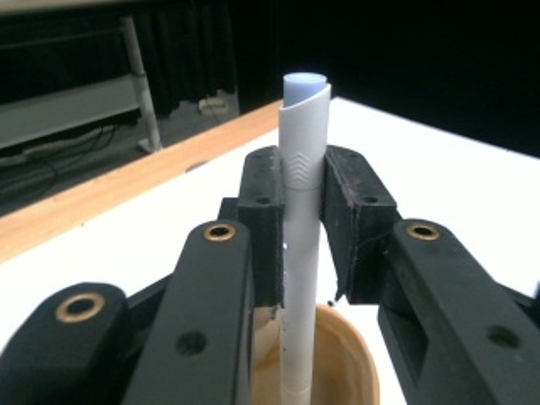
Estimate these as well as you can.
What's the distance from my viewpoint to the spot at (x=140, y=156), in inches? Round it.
71 in
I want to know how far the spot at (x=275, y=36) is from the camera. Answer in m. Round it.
1.19 m
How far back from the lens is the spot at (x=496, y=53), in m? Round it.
0.61 m
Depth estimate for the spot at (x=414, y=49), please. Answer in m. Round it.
0.72 m
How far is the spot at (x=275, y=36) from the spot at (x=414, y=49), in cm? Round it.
59 cm
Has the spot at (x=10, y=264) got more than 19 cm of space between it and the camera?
yes
